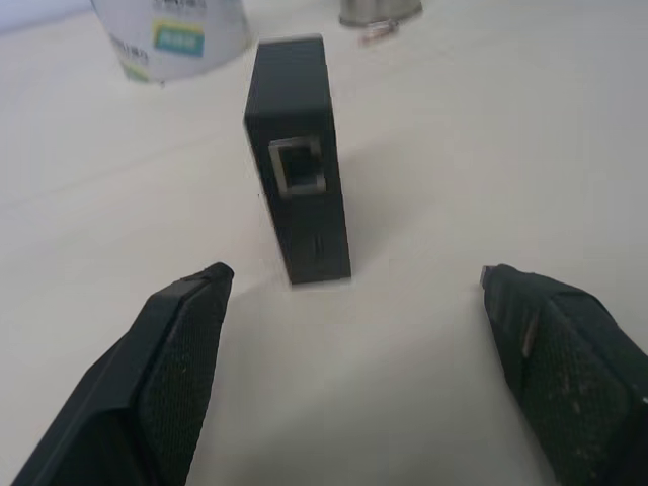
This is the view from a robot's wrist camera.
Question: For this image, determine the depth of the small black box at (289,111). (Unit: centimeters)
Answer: 8.6 cm

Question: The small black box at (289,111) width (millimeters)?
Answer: 19 mm

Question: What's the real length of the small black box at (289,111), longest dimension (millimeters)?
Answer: 69 mm

